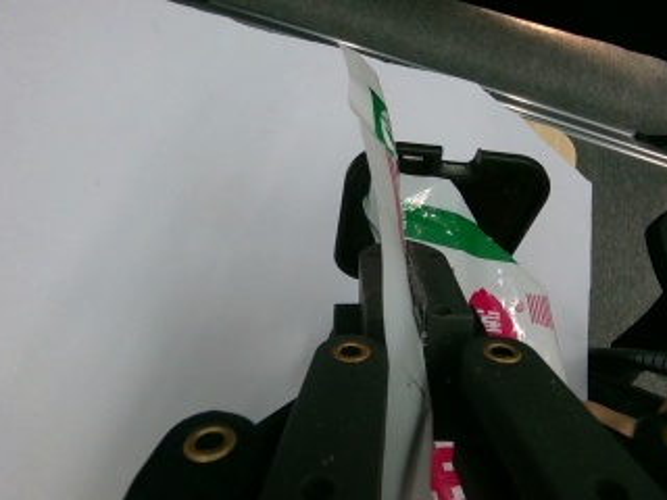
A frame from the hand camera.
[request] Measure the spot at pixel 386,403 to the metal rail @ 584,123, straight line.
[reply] Best guess: 1523 mm.
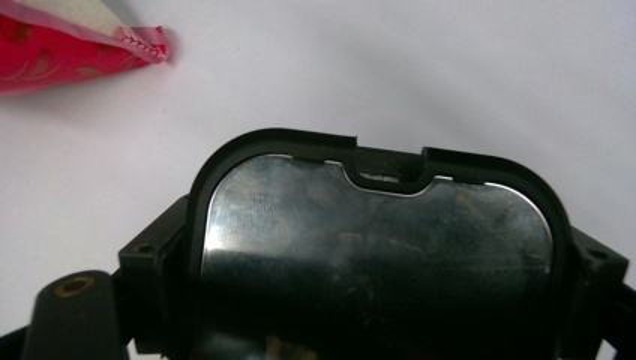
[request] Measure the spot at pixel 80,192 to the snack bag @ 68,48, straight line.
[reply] Best guess: 69 mm.
